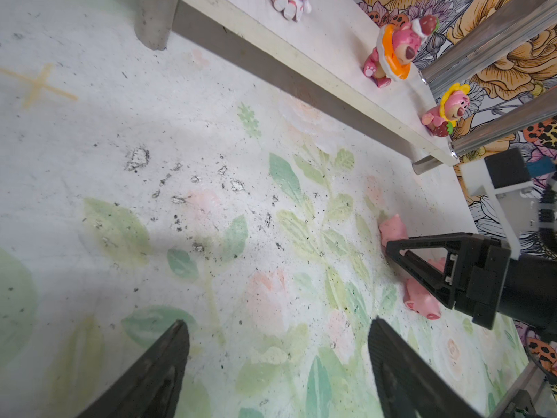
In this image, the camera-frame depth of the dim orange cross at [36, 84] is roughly 13.0 centimetres.
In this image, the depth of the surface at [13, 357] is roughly 9.8 centimetres.
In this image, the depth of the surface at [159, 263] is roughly 14.0 centimetres.
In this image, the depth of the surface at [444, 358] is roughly 29.7 centimetres.
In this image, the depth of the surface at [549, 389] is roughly 50.1 centimetres.
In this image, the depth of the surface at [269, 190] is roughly 20.9 centimetres.
